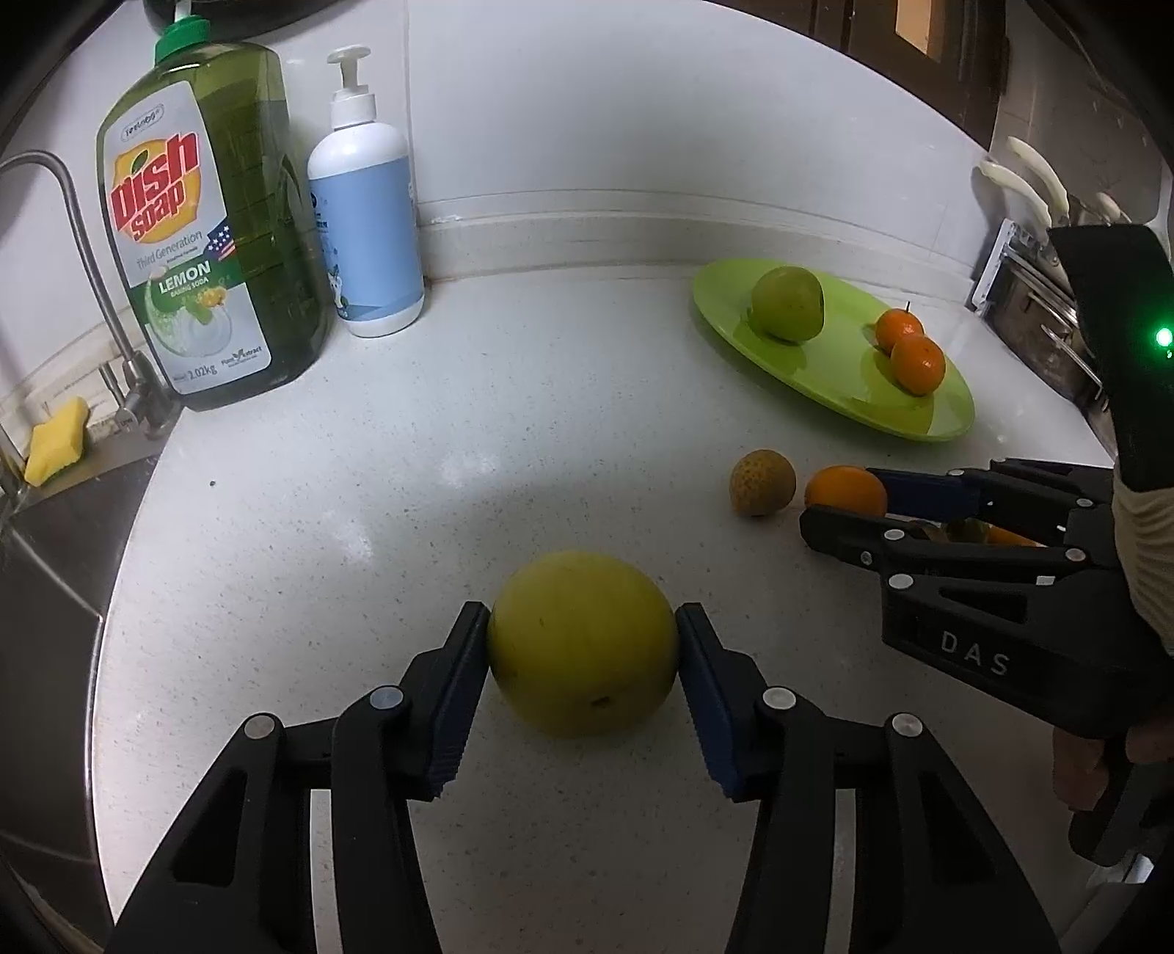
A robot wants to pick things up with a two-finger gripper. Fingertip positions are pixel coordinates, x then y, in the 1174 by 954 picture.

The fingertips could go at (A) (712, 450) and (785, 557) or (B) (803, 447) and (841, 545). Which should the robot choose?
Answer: A

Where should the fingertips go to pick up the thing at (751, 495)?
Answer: [[733, 459], [780, 539]]

